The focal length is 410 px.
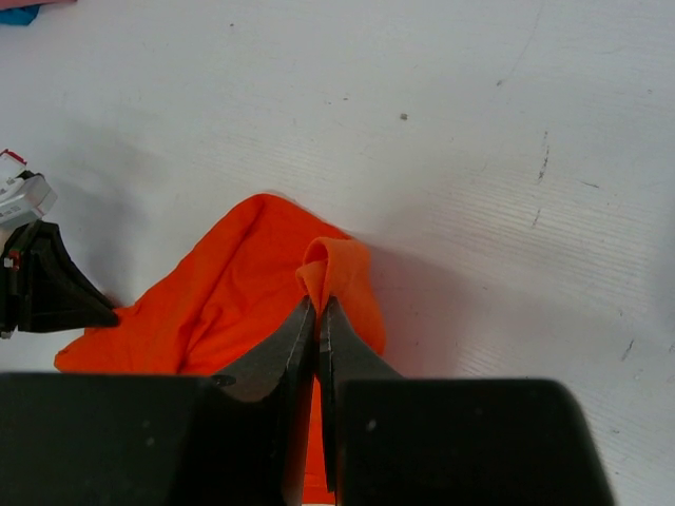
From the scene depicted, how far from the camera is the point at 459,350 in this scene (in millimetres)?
314

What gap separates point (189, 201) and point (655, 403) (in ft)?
1.396

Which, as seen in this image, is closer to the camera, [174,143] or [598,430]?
[598,430]

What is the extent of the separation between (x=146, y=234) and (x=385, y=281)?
28.5cm

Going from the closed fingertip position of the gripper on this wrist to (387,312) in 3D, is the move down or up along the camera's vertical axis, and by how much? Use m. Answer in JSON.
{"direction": "down", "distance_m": 0.027}

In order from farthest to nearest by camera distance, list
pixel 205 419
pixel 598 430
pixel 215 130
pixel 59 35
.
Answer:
1. pixel 59 35
2. pixel 215 130
3. pixel 598 430
4. pixel 205 419

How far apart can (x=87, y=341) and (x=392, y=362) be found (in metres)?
0.350

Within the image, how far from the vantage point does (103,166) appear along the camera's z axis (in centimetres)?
49.2

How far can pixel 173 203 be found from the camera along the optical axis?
0.442m

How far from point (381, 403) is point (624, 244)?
29.9 centimetres

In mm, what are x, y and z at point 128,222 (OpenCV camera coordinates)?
(-242, -42, 474)

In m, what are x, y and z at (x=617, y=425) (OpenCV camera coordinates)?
(0.185, 0.110, 0.270)

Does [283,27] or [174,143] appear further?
[174,143]

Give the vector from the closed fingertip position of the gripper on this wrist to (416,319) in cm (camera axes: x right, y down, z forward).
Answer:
(6.8, 3.2, 17.9)

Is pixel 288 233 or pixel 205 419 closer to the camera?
pixel 205 419

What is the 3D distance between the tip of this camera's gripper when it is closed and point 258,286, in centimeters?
24.7

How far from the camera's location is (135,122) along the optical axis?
0.467 meters

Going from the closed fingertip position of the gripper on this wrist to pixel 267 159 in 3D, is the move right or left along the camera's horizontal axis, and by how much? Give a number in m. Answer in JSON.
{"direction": "left", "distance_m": 0.060}

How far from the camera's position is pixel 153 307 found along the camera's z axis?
44.2 cm

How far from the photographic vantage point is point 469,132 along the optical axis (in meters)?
0.308

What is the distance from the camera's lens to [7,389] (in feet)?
0.107

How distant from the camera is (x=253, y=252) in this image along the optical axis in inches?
15.23

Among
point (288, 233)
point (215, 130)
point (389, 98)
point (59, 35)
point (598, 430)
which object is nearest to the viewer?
point (598, 430)

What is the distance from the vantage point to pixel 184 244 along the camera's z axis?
43.6 cm

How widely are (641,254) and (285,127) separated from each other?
295 mm

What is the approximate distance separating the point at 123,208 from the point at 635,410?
1.689 feet

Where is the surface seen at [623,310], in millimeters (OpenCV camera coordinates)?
(187, 34, 267)
